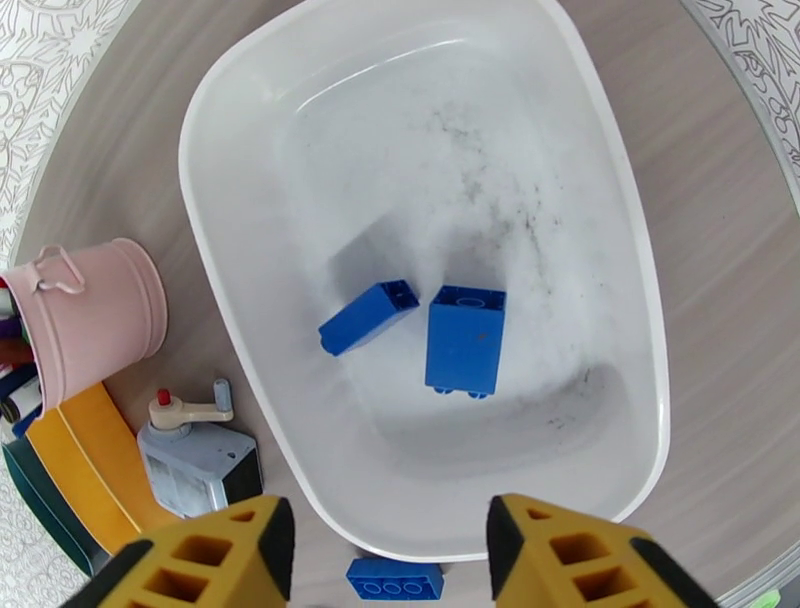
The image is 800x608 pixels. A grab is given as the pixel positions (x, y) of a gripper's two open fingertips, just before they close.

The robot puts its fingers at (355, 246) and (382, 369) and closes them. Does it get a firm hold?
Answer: Yes

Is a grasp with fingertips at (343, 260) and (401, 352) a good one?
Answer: Yes

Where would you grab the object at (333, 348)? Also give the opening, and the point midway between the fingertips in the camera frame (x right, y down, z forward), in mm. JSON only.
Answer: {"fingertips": [[346, 277], [394, 339]], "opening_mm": 38, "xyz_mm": [-13, -1, 204]}

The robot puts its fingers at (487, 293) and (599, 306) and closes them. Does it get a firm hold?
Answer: No

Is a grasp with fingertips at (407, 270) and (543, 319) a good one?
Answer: Yes

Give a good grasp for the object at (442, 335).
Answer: [[413, 321], [524, 337]]

